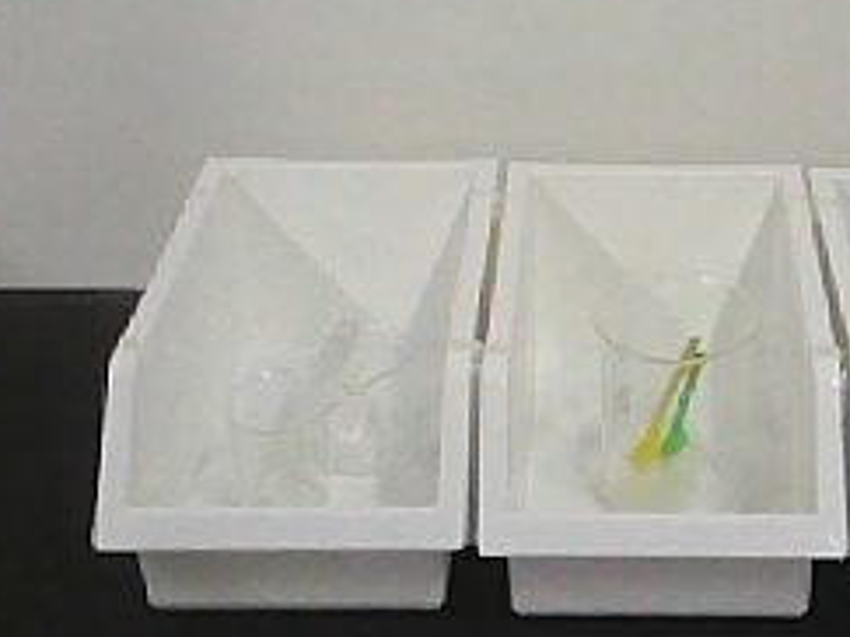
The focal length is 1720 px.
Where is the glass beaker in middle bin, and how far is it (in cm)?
(669, 428), 81.9 cm
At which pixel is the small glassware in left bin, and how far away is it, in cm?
(313, 432), 82.8 cm
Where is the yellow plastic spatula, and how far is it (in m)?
(648, 446), 0.833 m
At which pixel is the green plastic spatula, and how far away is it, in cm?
(680, 432), 83.7 cm
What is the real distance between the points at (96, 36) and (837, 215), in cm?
41.1
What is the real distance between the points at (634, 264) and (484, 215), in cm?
8.8
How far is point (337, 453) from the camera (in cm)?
84.8
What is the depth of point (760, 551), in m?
0.72
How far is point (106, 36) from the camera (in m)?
0.94
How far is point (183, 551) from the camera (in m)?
0.73
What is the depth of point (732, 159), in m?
0.96
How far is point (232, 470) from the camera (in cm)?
83.9
